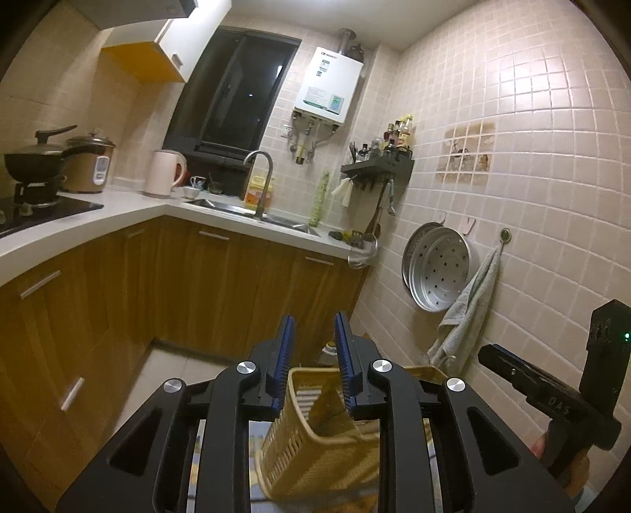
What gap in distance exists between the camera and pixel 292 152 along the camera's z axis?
1501 mm

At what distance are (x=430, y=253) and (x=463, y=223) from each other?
16.1cm

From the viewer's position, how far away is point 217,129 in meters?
1.39

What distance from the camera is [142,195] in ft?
3.04

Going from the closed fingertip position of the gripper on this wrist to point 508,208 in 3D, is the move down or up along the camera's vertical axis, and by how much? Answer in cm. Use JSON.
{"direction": "up", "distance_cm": 17.7}

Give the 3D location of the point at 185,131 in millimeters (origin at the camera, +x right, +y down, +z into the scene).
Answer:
(-911, -906, 1336)

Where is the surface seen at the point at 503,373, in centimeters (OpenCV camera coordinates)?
(15.0, 8.9, 13.5)

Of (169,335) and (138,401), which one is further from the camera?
(169,335)

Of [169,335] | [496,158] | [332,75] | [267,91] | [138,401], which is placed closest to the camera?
[496,158]

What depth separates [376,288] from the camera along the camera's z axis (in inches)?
43.37

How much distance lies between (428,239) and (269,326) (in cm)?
86.0

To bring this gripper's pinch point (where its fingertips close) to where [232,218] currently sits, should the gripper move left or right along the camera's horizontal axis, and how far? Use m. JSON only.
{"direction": "left", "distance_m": 0.365}

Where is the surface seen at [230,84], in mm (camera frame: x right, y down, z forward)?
(-603, -1251, 1302)

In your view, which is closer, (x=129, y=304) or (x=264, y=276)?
(x=129, y=304)

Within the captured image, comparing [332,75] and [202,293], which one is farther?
[332,75]

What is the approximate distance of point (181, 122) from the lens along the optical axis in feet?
4.30

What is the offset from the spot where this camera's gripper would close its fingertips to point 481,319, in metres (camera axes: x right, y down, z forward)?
(0.419, 0.111, 0.365)

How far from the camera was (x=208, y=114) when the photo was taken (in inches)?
52.33

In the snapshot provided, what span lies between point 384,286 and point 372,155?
600mm

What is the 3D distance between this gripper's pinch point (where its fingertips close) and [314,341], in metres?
1.21

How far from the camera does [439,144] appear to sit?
820 mm

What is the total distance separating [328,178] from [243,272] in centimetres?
88.4

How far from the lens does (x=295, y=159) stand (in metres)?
1.52

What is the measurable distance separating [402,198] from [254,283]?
79.5 cm

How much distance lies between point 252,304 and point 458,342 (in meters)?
0.92

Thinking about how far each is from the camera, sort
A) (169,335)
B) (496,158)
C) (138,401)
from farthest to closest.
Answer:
1. (169,335)
2. (138,401)
3. (496,158)

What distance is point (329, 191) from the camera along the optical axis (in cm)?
156.8
